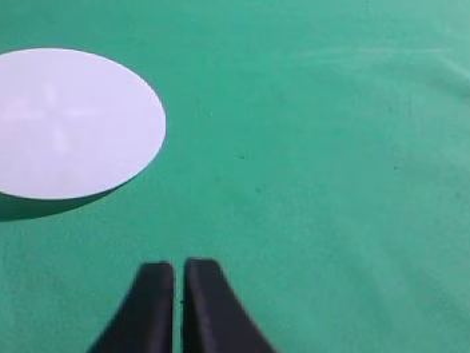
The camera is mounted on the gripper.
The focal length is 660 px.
Horizontal alignment with the plate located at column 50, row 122 requires moving which way, left or right?
=> Left
What's the along-axis gap between the gripper tips and the plate in centimeters?
=> 22.6 cm
